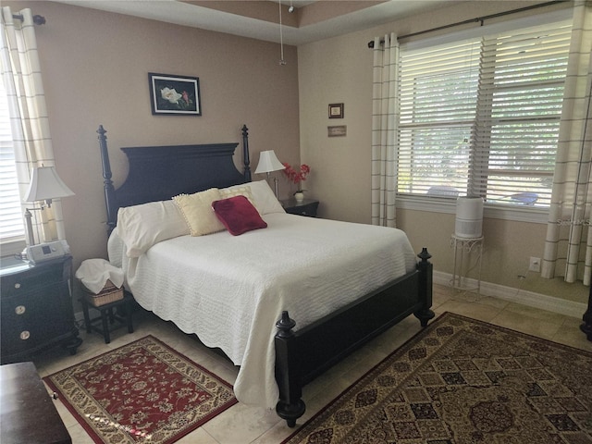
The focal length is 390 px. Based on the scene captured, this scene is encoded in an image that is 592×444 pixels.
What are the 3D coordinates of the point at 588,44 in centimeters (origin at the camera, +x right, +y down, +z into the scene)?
(208, -126, 274)

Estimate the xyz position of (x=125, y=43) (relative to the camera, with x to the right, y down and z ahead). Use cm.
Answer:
(-147, -154, 333)

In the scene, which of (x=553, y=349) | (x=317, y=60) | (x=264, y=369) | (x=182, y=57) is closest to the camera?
(x=264, y=369)

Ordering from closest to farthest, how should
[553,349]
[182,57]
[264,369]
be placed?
[264,369] < [553,349] < [182,57]

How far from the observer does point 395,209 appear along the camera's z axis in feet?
13.5

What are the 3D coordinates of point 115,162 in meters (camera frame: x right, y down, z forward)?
(-1.58, -0.52, 3.38)

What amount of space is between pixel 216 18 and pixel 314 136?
1755 millimetres

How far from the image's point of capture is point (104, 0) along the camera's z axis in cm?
298

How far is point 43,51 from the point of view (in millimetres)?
2924

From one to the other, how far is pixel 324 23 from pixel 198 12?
125cm

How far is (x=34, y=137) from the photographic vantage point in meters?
2.83

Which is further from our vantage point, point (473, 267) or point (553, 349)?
point (473, 267)

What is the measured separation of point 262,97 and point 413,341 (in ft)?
10.1

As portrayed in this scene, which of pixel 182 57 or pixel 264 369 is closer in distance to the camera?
pixel 264 369

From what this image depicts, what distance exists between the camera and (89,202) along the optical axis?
3.26 meters

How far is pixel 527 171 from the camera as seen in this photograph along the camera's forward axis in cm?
325

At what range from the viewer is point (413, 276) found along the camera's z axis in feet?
9.39

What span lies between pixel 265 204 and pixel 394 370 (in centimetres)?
200

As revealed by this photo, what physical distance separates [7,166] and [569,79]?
418 centimetres

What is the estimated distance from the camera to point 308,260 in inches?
92.0

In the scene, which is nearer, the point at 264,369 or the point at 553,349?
the point at 264,369

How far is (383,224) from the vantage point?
413 centimetres

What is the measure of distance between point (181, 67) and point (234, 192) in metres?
1.33
